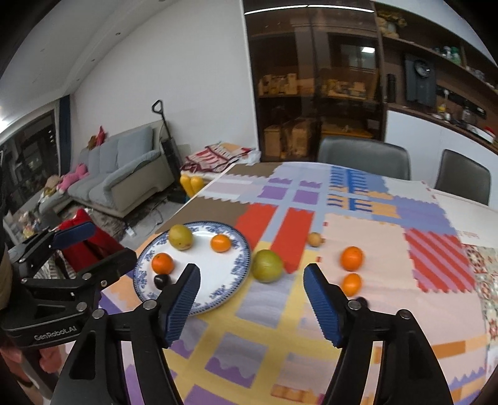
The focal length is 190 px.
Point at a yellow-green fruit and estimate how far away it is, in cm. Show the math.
Location: (180, 236)
Edges: (180, 224), (180, 250)
Apparent size = 250 - 224 = 26 px
True size ≈ 4.6 cm
Distance from the camera = focal length · true size / apparent size = 190 · 4.6 / 26 = 33.6 cm
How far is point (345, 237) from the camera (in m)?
0.336
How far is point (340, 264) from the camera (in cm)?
28.5
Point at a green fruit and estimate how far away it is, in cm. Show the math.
Location: (267, 267)
Edges: (267, 249), (267, 282)
Apparent size = 282 - 249 = 33 px
True size ≈ 4.7 cm
Distance from the camera = focal length · true size / apparent size = 190 · 4.7 / 33 = 27.1 cm
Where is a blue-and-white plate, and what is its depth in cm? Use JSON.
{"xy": [223, 272], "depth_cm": 29.2}
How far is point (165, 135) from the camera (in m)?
1.754
